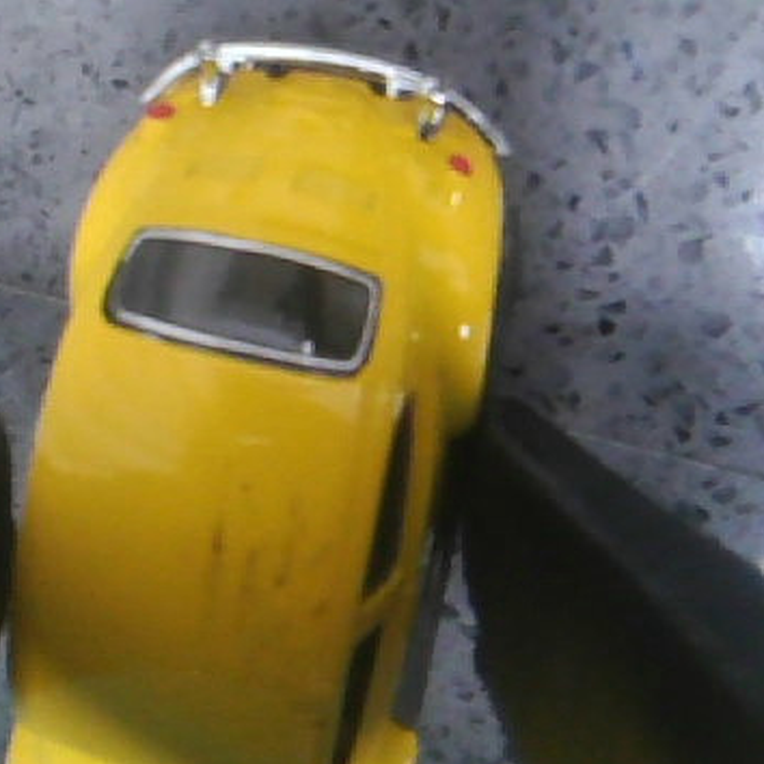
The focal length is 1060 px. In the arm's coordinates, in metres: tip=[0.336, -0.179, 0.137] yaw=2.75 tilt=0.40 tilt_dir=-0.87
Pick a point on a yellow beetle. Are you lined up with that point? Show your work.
Yellow beetle: pixel (268, 372)
Spot straight below the gripper: (226, 533)
Gap right in the picture ~ 0.010 m
Gap up in the picture ~ 0.026 m
Picture right, in the arm's axes = (cos(yaw), sin(yaw)) = (cos(2.75), sin(2.75)) = (-0.924, 0.382)
Picture up, in the arm's axes = (-sin(yaw), cos(yaw)) = (-0.382, -0.924)
Move = gap right * picture right + gap up * picture up = 0.010 * (-0.924, 0.382) + 0.026 * (-0.382, -0.924) = (-0.019, -0.020) m
Goal = tip + move = (0.336, -0.179) + (-0.019, -0.020) = (0.317, -0.199) m
Length of the move = sqrt((-0.019)**2 + (-0.020)**2) = 0.028 m
Lined up (within 0.02 m)? 0.028 >= 0.02, so no
